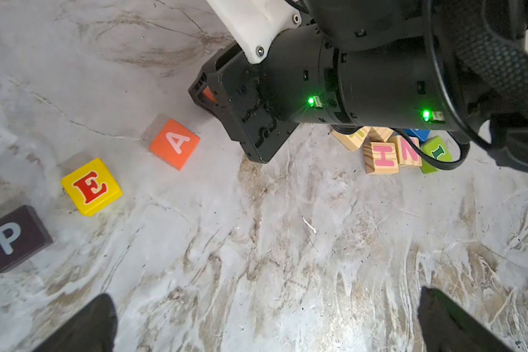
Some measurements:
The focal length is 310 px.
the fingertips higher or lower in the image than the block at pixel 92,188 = lower
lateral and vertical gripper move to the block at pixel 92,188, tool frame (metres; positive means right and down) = (-0.125, 0.041)
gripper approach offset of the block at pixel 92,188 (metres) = 0.114
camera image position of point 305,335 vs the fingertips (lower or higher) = lower
